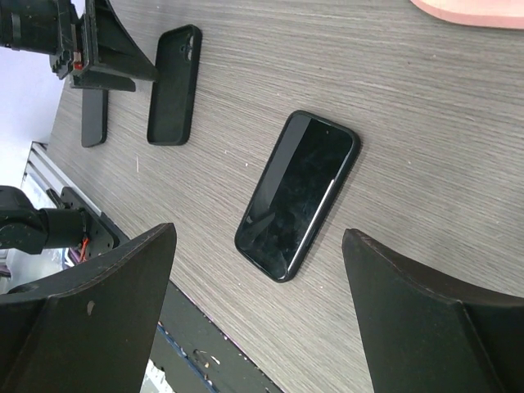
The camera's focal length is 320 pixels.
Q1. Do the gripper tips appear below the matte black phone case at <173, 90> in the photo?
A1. yes

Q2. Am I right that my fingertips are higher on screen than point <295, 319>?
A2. yes

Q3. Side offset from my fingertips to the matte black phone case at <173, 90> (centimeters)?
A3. left 11 centimeters

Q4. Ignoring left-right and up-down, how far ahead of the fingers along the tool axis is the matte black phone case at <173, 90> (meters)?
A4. 0.29 meters

